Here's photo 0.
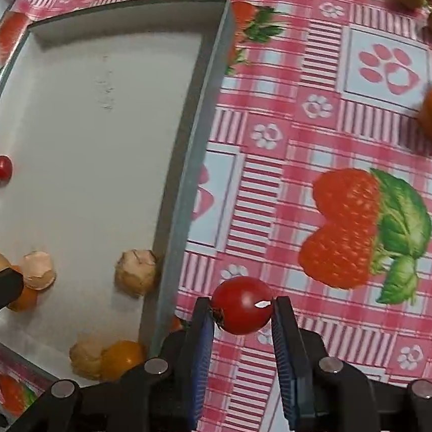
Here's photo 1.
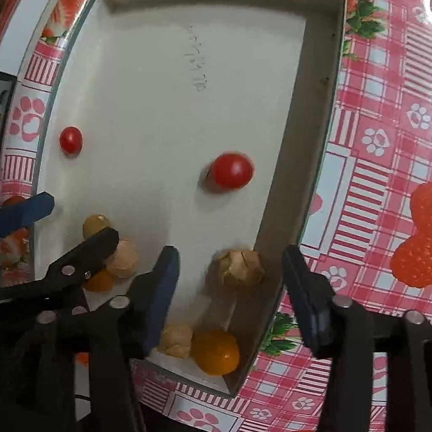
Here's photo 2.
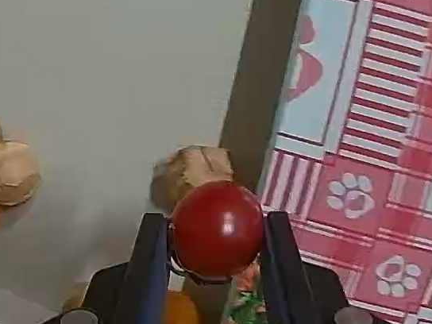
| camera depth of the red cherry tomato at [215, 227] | 0.108 meters |
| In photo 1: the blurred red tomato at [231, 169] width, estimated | 0.026 meters |
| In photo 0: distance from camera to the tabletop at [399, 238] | 0.182 meters |
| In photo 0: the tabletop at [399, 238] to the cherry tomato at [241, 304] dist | 0.126 meters |
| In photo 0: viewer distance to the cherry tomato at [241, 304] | 0.111 meters |
